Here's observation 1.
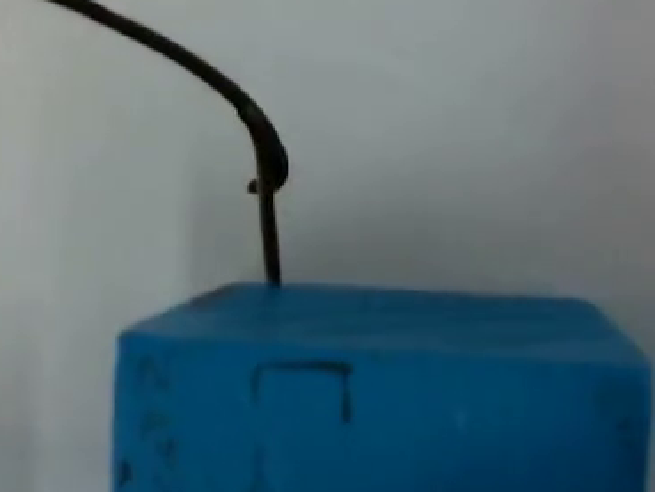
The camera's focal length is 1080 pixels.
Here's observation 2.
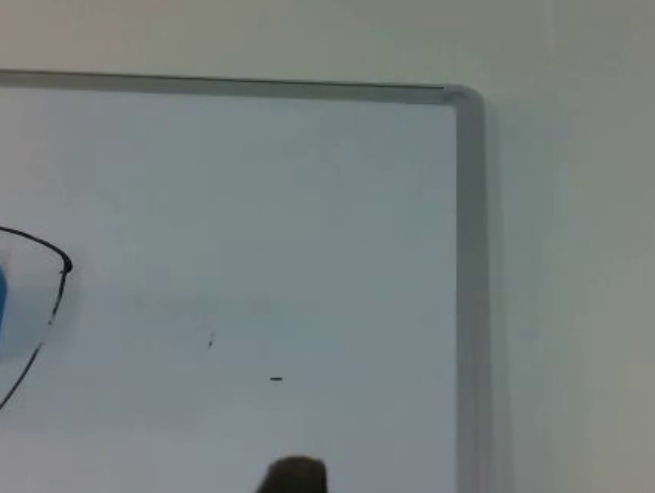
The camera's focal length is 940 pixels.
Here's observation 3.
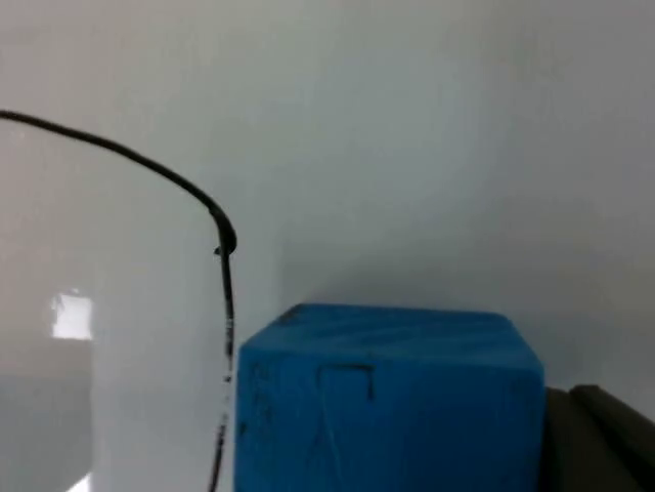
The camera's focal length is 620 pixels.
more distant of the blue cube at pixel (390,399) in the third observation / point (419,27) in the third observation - point (419,27) in the third observation
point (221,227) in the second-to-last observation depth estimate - 51.0 centimeters
